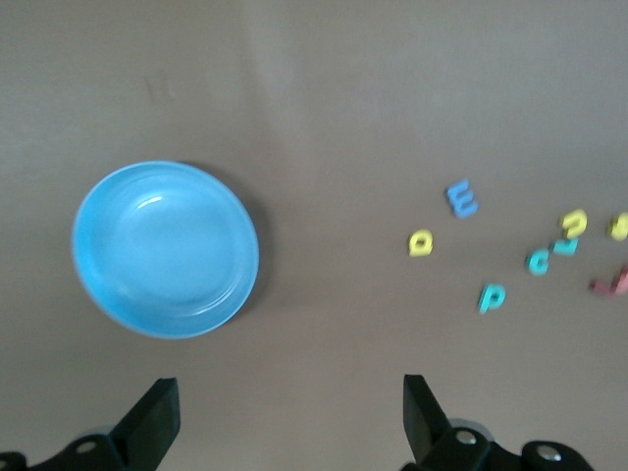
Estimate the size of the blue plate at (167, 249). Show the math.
True span ≈ 19.7 cm
Edge pixels: (99, 183), (231, 315)
Span in pixels = √((231 - 99)² + (315 - 183)²) = 187 px
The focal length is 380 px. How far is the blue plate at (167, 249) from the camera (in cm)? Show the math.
Distance = focal length × true span / span in pixels = 380 × 19.7 / 187 = 40.0 cm
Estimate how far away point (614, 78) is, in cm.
39.0
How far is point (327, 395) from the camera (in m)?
0.483
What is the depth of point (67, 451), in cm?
10.2
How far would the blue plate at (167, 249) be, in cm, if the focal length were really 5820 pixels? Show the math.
Distance = focal length × true span / span in pixels = 5820 × 19.7 / 187 = 613.1 cm
